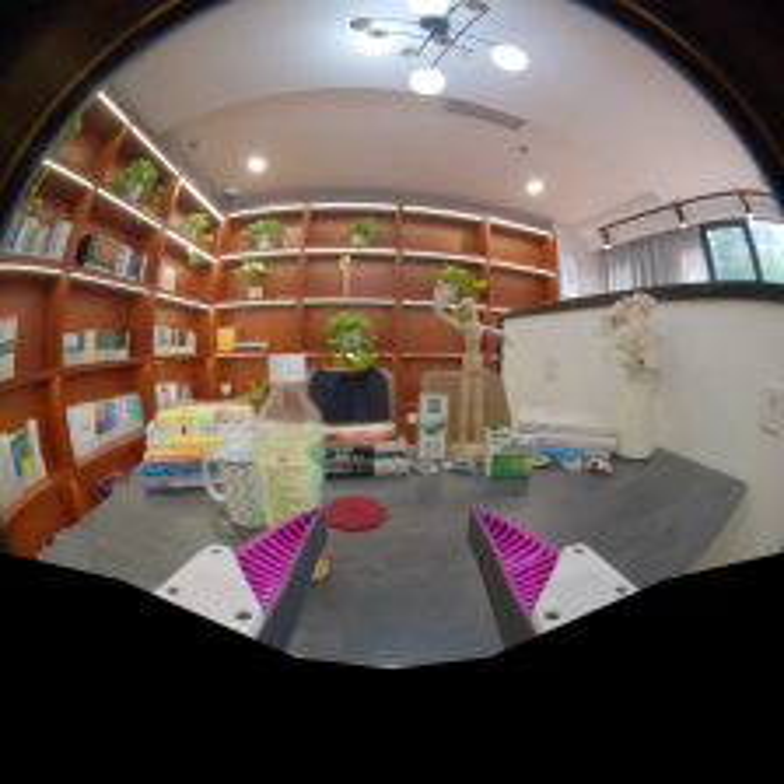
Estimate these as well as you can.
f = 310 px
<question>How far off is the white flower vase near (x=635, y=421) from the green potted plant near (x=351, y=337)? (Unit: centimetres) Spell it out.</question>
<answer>Two hundred eleven centimetres</answer>
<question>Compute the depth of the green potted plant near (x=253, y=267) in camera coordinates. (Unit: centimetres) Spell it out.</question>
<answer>Two hundred nineteen centimetres</answer>
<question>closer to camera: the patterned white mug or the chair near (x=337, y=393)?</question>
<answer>The patterned white mug</answer>
